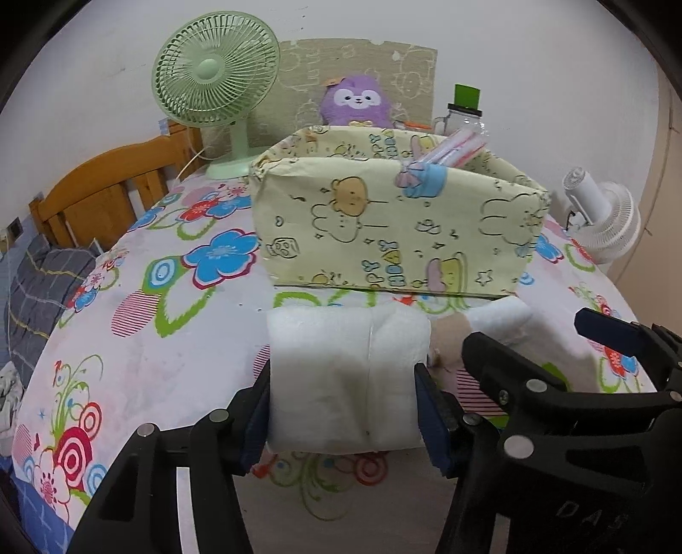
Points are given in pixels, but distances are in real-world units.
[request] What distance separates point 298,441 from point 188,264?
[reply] 0.210 m
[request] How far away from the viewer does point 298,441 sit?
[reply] 0.090 m
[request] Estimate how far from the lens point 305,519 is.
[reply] 0.089 m
